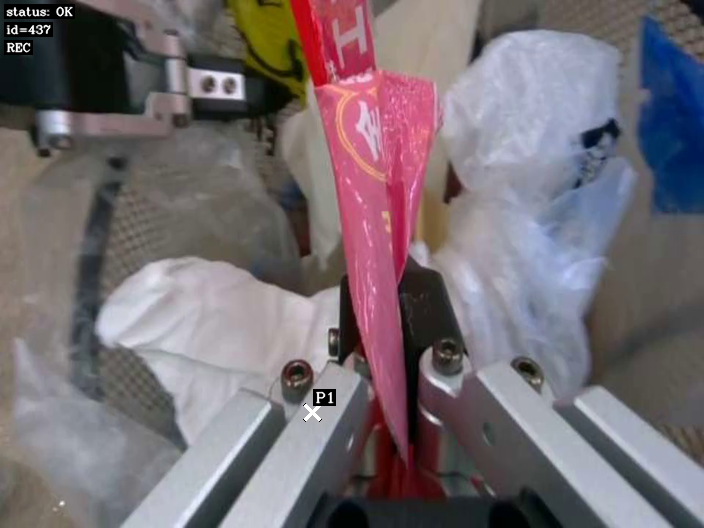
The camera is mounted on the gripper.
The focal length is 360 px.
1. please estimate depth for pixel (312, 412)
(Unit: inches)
3
